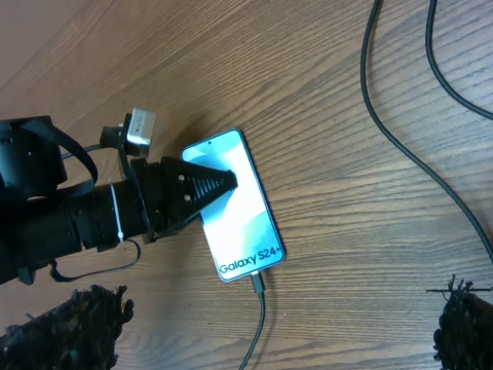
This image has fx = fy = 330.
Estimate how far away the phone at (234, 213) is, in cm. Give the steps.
Physical size ≈ 16.0 cm
Edge pixels: (209, 138), (253, 270)
Size in pixels = √((253 − 209)² + (270 − 138)²) = 139 px
Depth = focal length × physical size / size in pixels = 330 × 16.0 / 139 = 38.0 cm
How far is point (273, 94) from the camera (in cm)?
36.2
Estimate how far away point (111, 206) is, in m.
0.301
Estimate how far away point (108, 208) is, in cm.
29.9
